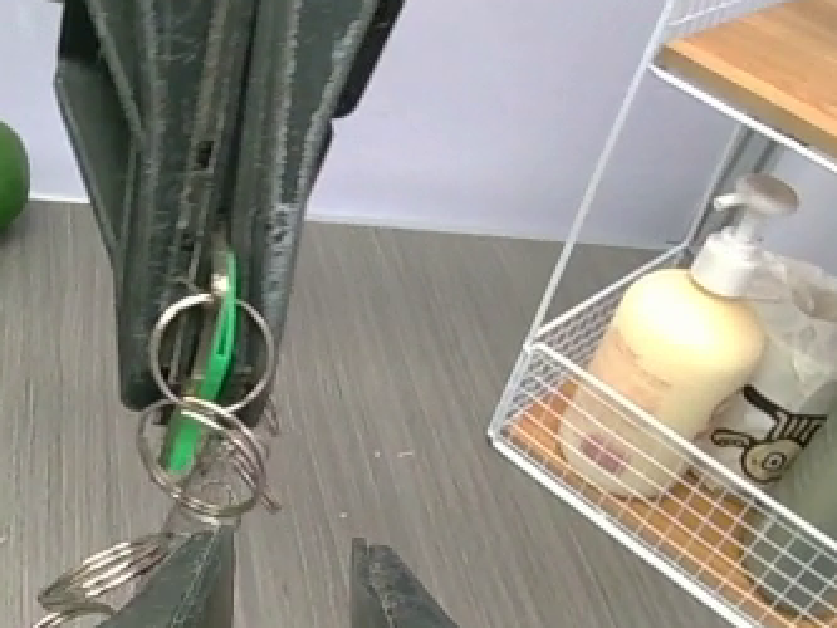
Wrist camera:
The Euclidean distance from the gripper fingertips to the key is 37 mm.
